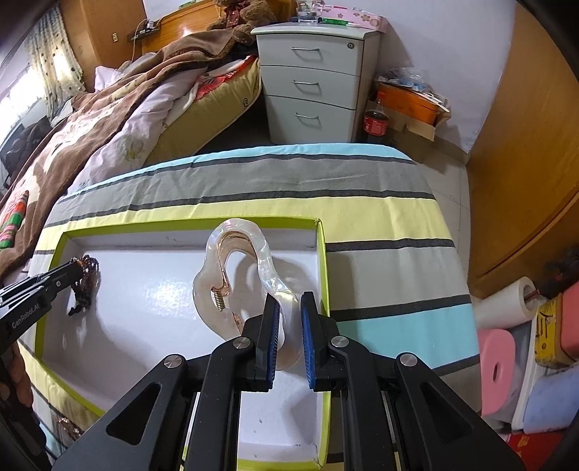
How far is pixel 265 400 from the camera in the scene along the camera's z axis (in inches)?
4.47

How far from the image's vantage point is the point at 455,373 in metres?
0.11

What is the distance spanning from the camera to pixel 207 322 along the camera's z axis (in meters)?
0.12

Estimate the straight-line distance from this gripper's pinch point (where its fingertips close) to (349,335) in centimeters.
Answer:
4.6

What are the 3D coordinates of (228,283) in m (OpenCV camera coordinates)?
(-0.036, 0.024, 0.132)

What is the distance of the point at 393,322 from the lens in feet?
0.44

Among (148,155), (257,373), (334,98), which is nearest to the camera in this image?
(257,373)

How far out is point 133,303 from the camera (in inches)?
5.74

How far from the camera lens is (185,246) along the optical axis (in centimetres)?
16.6

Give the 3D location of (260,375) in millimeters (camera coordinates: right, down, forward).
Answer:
(-9, 43, 63)

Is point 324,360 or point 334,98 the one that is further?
point 334,98

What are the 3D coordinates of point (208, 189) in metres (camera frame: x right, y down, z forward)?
(-0.076, -0.052, 0.200)

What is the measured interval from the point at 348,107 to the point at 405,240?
28.15 inches

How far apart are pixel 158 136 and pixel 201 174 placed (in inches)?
18.12

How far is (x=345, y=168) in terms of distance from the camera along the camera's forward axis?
20.3 centimetres

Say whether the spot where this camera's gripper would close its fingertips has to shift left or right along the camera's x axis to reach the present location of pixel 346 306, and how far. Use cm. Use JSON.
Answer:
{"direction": "right", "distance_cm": 3.8}

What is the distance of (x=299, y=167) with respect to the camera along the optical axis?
0.674ft

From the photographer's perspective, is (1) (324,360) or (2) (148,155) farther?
(2) (148,155)

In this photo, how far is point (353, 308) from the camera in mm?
141

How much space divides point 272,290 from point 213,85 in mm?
808

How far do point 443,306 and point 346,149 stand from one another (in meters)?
0.18

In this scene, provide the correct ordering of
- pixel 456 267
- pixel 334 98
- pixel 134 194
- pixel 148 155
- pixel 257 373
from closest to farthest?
pixel 257 373, pixel 456 267, pixel 134 194, pixel 148 155, pixel 334 98

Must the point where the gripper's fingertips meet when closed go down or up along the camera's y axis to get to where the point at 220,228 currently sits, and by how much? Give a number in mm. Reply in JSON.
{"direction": "up", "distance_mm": 45}

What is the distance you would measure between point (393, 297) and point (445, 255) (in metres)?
0.07

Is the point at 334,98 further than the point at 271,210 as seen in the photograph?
Yes

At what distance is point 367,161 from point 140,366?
0.906ft

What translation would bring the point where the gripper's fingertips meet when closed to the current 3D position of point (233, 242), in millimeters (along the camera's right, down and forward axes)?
(-35, -37, 6)
